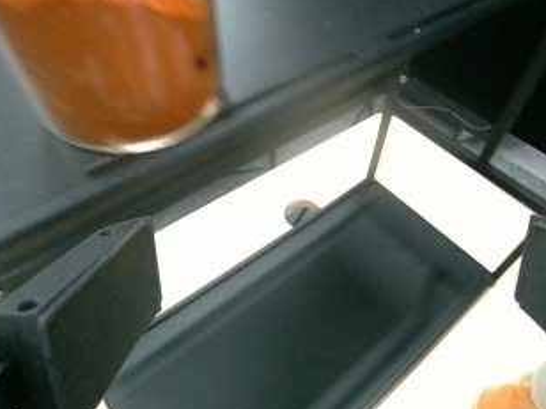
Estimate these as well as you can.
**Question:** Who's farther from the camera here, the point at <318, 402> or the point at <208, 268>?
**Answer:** Out of the point at <318, 402> and the point at <208, 268>, the one further from the camera is the point at <208, 268>.

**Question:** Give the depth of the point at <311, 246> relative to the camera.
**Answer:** The scene depth at the point at <311, 246> is 43.9cm.

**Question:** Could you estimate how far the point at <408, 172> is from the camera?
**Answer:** The point at <408, 172> is at a depth of 53.1cm.

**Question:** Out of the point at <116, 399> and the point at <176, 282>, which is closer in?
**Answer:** Between the point at <116, 399> and the point at <176, 282>, the lens is nearest to the point at <116, 399>.

